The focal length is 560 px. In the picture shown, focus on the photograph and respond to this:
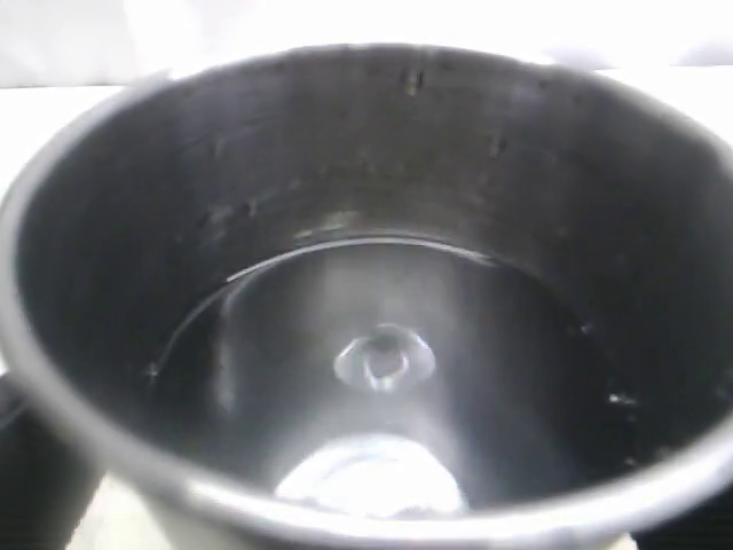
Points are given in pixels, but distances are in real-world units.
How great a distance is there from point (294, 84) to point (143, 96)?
2.8 cm

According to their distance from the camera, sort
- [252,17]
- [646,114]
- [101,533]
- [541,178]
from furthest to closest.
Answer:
[252,17], [101,533], [541,178], [646,114]

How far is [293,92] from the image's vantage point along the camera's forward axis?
10.4cm

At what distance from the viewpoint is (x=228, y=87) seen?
0.096 m

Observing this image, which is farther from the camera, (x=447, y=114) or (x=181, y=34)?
(x=181, y=34)

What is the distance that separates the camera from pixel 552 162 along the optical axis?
0.339 feet

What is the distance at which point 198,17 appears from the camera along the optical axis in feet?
1.323

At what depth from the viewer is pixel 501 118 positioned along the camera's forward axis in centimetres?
10.5

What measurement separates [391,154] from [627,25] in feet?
1.376

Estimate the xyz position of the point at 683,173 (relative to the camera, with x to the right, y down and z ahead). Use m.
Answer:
(0.046, -0.011, 0.083)

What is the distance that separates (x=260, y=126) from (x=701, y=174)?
7.2cm

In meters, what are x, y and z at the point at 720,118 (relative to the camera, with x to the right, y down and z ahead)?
(0.254, -0.093, 0.406)

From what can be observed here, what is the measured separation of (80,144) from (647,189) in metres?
0.084

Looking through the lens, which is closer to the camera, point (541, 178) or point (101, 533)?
point (541, 178)

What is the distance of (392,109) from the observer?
0.111m

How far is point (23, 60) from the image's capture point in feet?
1.347

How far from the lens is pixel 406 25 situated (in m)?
0.434

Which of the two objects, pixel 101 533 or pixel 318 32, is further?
pixel 318 32

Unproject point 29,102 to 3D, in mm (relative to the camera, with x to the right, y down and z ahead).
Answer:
(-240, -105, 408)

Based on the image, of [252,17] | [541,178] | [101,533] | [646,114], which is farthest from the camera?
[252,17]

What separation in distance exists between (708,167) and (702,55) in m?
0.484

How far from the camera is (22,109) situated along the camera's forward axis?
40.0 cm
